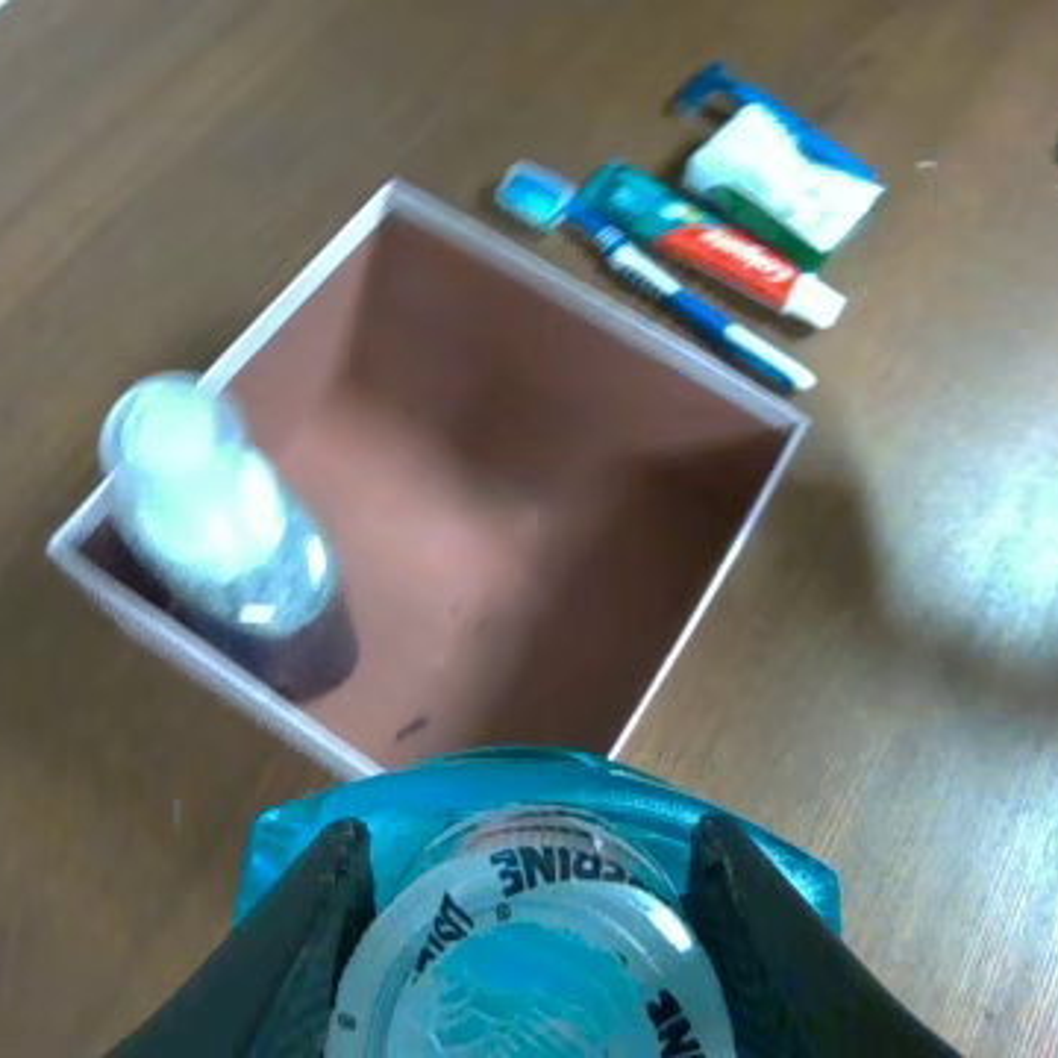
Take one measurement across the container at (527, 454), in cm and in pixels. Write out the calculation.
Real span ≈ 21.9 cm
Opposite edges: (211, 368), (671, 657)
Apparent span = √((671 − 211)² + (657 − 368)²) = 543 px
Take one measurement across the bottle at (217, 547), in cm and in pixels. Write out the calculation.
Real span ≈ 4.8 cm
Opposite edges: (164, 587), (290, 494)
Apparent span = √((290 − 164)² + (587 − 494)²) = 157 px
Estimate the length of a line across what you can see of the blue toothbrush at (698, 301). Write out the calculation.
Real span ≈ 18.8 cm
Opposite edges: (507, 177), (815, 377)
Apparent span = √((815 − 507)² + (377 − 177)²) = 367 px
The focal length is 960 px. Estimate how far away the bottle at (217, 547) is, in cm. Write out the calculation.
Depth = focal length × real span / apparent span = 960 × 4.8 / 157 = 29.4 cm
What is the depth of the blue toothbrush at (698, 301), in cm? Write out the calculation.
Depth = focal length × real span / apparent span = 960 × 18.8 / 367 = 49.2 cm
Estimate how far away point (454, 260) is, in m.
0.388
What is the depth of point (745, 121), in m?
0.497
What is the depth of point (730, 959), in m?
0.074
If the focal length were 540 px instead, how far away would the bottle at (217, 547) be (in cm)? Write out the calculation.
Depth = focal length × real span / apparent span = 540 × 4.8 / 157 = 16.5 cm
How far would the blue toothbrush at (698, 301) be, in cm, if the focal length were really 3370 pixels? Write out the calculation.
Depth = focal length × real span / apparent span = 3370 × 18.8 / 367 = 172.6 cm
